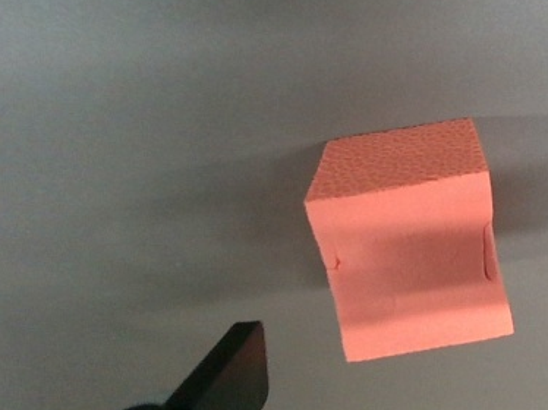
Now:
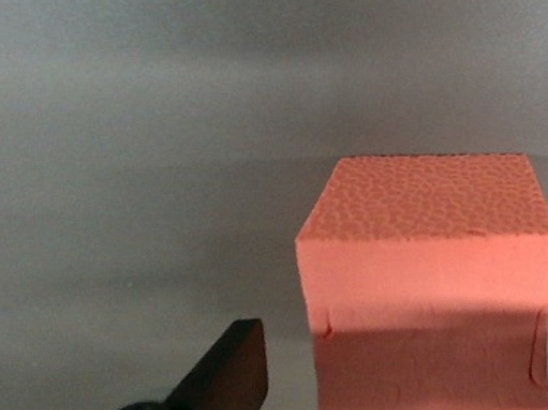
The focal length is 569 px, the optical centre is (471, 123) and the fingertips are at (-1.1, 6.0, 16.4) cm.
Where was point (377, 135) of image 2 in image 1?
[355, 116]
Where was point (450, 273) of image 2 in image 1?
[416, 209]
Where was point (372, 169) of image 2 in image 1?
[353, 145]
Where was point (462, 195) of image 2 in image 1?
[421, 155]
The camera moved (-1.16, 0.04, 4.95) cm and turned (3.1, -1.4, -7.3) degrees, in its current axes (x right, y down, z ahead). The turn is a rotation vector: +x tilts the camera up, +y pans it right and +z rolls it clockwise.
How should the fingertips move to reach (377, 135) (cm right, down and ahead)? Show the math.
In image 1: (355, 116)
Lens distortion: small
Without the rotation = (355, 116) rotated by (-3.1, 1.4, 7.3) degrees = (369, 133)
Shift in x = 369 - 377 = -8 px, too small to triangulate
Depth ≈ 17.5 cm
Right of the camera = (x - centre x) * depth / focal length = (377 - 471) * 17.5 / 569 = -2.9 cm
Down from the camera = (y - centre y) * depth / focal length = (135 - 123) * 17.5 / 569 = 0.4 cm
Offset = (right, down, depth) - fingertips = (-2.9, 0.4, 17.5) - (-1.1, 6.0, 16.4) = (-1.8, -5.6, 1.1) cm
Would the fingertips close on that exact spot? no
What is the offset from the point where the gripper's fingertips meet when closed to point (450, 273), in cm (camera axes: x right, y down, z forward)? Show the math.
In image 1: (416, 209)
Lens distortion: small
Without the rotation = (416, 209) rotated by (-3.1, 1.4, 7.3) degrees = (417, 234)
Shift in y = 234 - 273 = -39 px
Pixels from centre = 234 - 123 = 111 px
Depth = (focal length * move down - pixels from centre * move ahead) / shift = (569 * 0.04 - 111 * 4.95) / (-39) = (22.76 - 549.45) / (-39) = -526.69 / (-39) = 13.5 cm
Right of the camera = (x - centre x) * depth / focal length = (450 - 471) * 13.5 / 569 = -0.5 cm
Down from the camera = (y - centre y) * depth / focal length = (273 - 123) * 13.5 / 569 = 3.6 cm
Offset = (right, down, depth) - fingertips = (-0.5, 3.6, 13.5) - (-1.1, 6.0, 16.4) = (0.6, -2.4, -2.9) cm
Would the fingertips close on that exact spot? no
